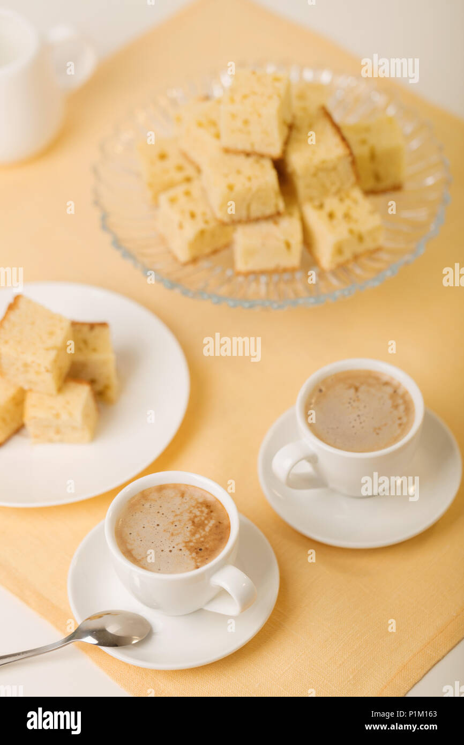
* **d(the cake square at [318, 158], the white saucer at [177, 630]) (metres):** 0.386
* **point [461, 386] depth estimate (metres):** 0.908
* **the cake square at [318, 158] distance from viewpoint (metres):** 0.925
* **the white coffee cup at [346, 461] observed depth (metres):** 0.784
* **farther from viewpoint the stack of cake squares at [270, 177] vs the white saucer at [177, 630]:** stack of cake squares
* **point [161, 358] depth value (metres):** 0.914
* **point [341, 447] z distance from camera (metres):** 0.794
